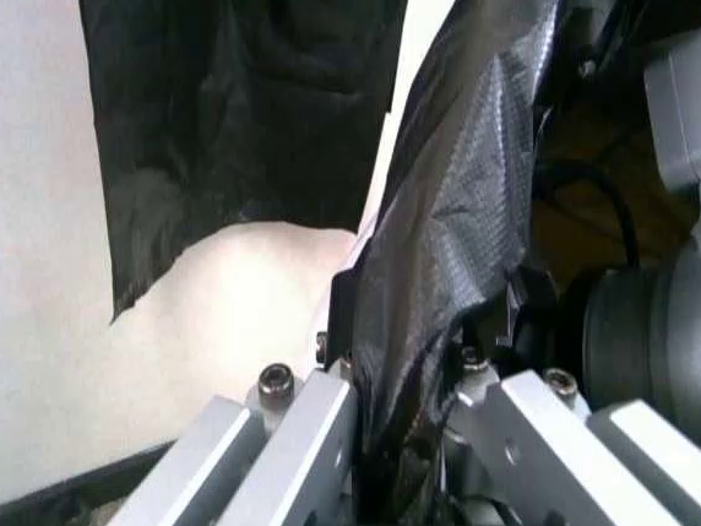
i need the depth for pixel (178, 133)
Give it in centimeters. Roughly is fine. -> about 33 cm
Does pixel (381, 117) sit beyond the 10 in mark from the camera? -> yes
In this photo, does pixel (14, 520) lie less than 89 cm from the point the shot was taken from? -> yes
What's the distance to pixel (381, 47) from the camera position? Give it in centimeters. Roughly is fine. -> about 40 cm
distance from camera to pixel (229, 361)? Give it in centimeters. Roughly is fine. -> about 54 cm
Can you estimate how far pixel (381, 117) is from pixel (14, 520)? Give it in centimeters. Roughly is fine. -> about 57 cm
